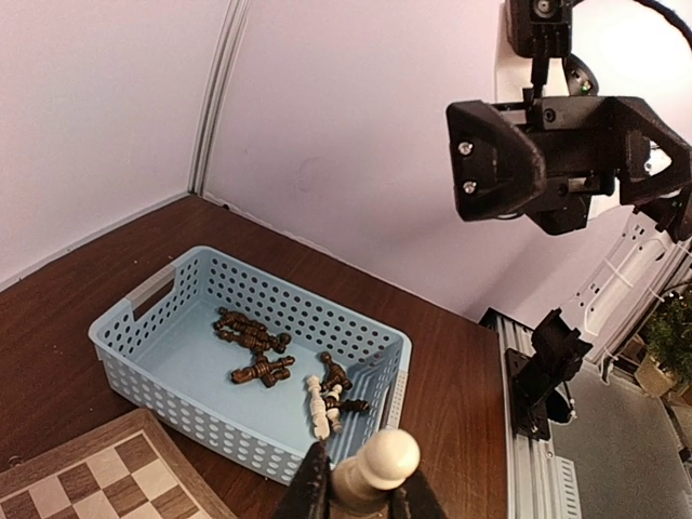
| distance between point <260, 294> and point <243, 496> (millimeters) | 246 |
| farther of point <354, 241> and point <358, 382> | point <354, 241> |
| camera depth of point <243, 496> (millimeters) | 281 |
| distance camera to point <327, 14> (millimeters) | 567 |
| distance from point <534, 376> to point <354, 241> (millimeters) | 435 |
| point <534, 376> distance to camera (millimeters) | 508 |
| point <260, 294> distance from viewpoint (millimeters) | 450 |
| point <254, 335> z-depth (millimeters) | 443 |
